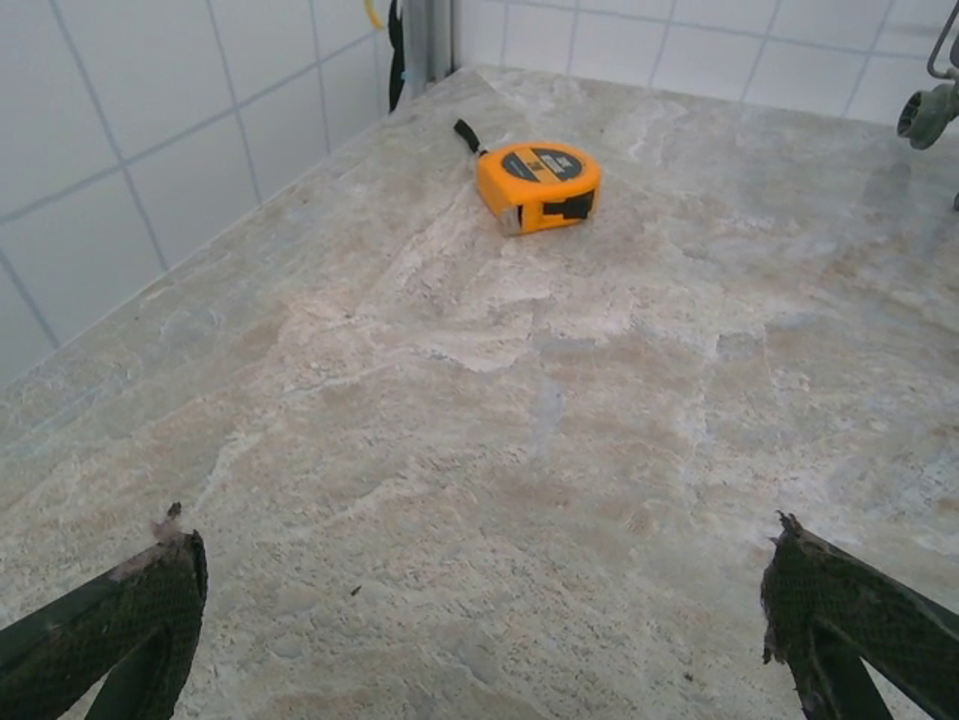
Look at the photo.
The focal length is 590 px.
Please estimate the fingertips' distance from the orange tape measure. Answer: 22.0 centimeters
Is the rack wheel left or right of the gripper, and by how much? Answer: right 26.0 centimeters
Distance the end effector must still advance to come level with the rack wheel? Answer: 29.8 centimeters
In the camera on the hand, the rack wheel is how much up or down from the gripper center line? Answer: up 4.6 centimeters
